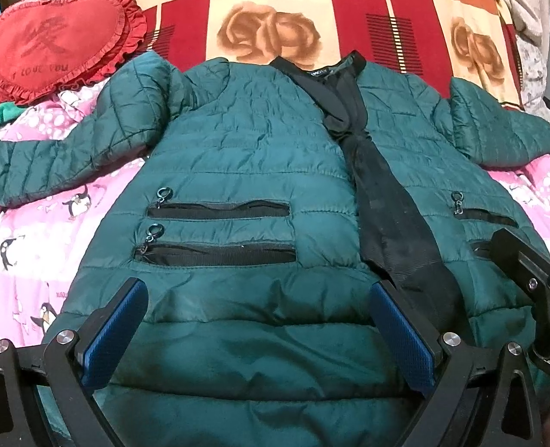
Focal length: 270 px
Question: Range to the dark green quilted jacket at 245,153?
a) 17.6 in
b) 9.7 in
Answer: b

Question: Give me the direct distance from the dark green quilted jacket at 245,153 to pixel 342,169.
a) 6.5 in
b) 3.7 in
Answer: b

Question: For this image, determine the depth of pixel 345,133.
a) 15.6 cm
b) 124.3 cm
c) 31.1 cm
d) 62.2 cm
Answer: c

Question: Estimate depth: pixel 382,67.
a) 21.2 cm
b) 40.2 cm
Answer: b

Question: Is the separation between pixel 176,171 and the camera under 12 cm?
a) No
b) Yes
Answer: a

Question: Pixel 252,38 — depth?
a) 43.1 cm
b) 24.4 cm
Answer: a

